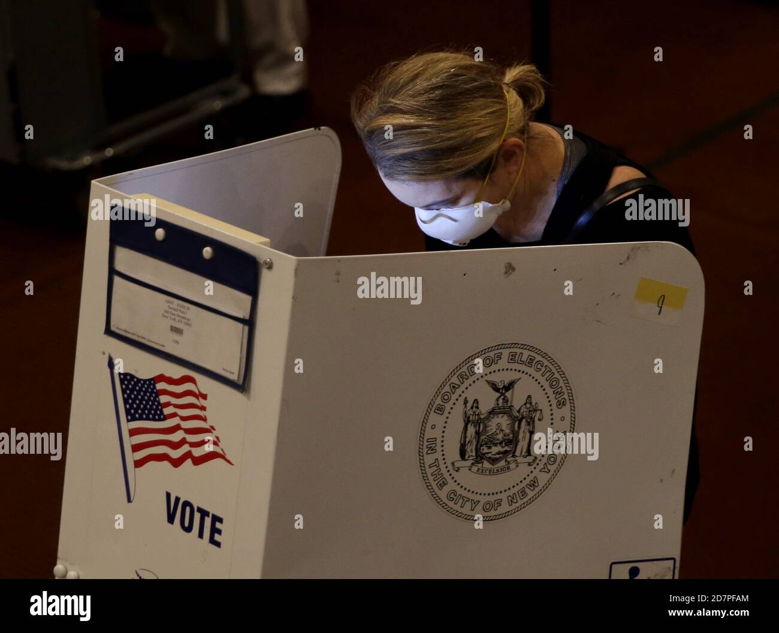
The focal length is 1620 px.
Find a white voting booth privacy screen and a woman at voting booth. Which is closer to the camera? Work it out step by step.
White voting booth privacy screen: pixel (365, 389), depth ~ 185.1 cm
Woman at voting booth: pixel (503, 165), depth ~ 212.2 cm
Comparison: 185.1 < 212.2
Closer: white voting booth privacy screen
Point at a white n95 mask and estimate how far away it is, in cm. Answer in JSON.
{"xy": [459, 221], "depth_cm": 214.9}
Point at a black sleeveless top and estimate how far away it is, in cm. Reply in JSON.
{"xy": [602, 231], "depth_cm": 207.0}
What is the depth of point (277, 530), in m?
1.861
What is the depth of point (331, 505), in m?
1.884
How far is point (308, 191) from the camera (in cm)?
223.3
